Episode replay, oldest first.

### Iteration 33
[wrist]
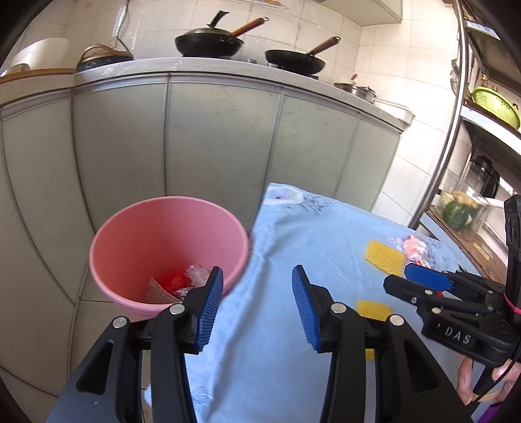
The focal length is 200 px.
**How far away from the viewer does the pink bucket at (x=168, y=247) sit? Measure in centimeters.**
36.5 centimetres from the camera.

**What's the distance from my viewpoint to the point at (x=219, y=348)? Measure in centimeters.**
About 15.1 centimetres from the camera.

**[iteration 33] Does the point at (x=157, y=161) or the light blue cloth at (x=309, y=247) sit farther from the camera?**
I think the point at (x=157, y=161).

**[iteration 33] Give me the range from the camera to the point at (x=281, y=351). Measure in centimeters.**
16.6 centimetres from the camera.


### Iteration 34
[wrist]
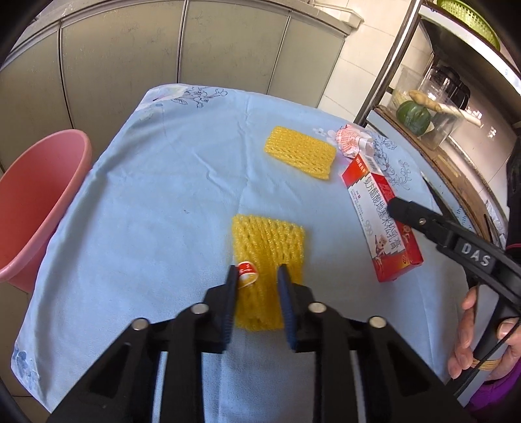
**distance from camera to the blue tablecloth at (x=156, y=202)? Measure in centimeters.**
Roughly 15.3 centimetres.

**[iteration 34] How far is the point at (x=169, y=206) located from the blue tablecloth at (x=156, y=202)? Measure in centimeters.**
I get 1.2 centimetres.

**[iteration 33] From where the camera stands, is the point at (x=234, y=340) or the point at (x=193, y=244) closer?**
The point at (x=234, y=340) is nearer.

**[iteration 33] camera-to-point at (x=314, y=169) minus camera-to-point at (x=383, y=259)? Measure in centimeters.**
by 58.2 centimetres

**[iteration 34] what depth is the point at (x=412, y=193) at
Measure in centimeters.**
Roughly 26.9 centimetres from the viewpoint.

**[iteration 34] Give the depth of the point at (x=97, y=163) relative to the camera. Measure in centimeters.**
Close to 14.9 centimetres.

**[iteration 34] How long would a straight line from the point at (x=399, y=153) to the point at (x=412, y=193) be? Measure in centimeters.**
Approximately 10.5 centimetres.

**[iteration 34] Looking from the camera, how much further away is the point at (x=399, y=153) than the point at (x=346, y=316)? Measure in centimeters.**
It's 18.3 centimetres farther away.

